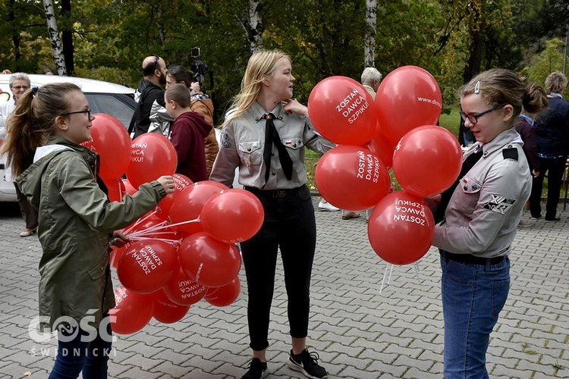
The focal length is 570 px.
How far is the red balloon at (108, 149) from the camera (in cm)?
328.7
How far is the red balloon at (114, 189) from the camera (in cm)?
353.5
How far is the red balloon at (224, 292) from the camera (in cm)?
371.7
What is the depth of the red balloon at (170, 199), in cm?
346.9
